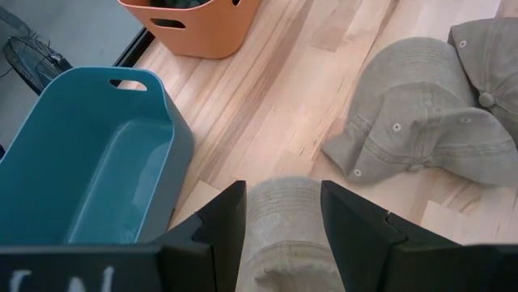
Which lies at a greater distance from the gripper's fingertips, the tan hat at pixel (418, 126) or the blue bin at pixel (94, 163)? The blue bin
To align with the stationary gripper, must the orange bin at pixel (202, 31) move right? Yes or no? Yes
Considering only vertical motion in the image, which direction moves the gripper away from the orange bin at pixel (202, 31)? Down
